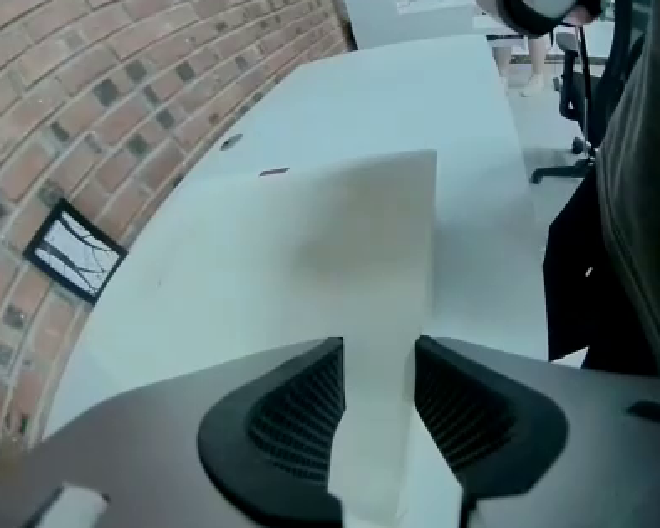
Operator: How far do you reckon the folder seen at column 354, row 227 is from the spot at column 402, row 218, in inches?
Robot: Estimated: 1.2 in.
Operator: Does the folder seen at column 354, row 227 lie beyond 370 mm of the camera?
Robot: No.
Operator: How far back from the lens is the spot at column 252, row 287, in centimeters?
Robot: I'd say 16.0 cm.
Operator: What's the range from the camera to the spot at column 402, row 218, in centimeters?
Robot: Its depth is about 14.3 cm.
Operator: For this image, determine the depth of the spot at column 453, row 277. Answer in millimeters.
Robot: Close to 191 mm.
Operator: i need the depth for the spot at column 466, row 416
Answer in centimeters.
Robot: It's 6.8 cm away.
